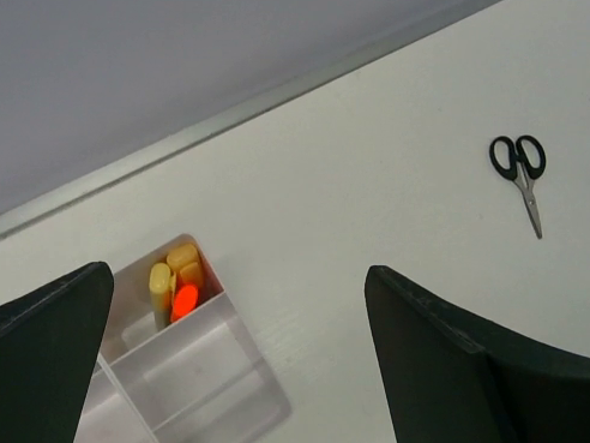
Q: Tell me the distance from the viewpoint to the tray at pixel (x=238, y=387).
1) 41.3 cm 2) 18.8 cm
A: 1
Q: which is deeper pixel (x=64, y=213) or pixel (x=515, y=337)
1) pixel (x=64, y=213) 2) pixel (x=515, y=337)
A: 1
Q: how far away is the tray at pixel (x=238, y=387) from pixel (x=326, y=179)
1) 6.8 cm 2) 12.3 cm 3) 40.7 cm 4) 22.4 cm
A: 4
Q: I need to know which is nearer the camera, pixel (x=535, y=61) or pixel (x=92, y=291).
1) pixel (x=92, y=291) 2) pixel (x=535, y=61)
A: 1
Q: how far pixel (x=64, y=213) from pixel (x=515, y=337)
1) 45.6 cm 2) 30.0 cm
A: 1
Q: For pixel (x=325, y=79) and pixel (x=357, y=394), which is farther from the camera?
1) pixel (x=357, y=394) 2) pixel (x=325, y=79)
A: 2
